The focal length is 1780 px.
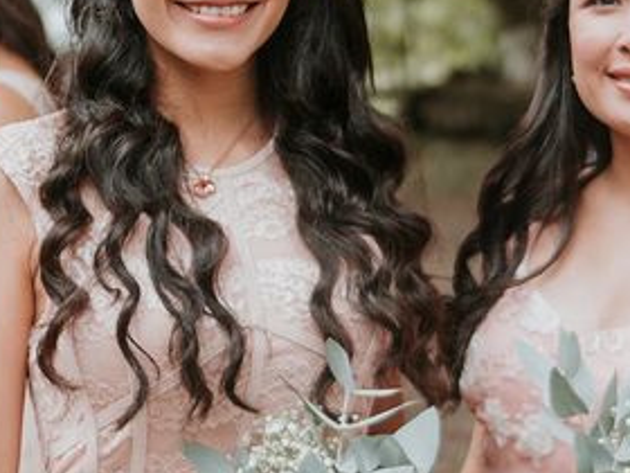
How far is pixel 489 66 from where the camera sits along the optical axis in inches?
905

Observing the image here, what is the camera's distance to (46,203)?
2631mm

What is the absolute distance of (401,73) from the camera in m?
26.0

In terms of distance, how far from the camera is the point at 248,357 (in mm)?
2638

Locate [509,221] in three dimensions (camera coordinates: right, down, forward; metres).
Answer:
(0.35, -0.03, 3.16)

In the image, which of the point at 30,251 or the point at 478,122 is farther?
the point at 478,122

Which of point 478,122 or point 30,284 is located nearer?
point 30,284

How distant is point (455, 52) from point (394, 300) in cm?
2438

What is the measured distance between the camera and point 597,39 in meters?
2.85

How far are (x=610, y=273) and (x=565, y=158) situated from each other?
10.2 inches

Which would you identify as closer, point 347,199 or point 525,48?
point 347,199

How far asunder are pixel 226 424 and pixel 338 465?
11.3 inches

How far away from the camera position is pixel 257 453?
2473mm

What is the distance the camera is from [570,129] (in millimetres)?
3126

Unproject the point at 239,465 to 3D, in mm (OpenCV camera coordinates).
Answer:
(-105, 319, 2510)

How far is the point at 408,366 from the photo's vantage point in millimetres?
2825

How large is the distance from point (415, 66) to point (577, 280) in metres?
24.0

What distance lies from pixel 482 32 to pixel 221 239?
24227mm

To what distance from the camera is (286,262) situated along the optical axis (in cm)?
272

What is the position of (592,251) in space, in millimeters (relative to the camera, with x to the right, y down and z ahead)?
(471, 25, 3005)

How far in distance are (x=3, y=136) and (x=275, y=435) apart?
0.64 meters
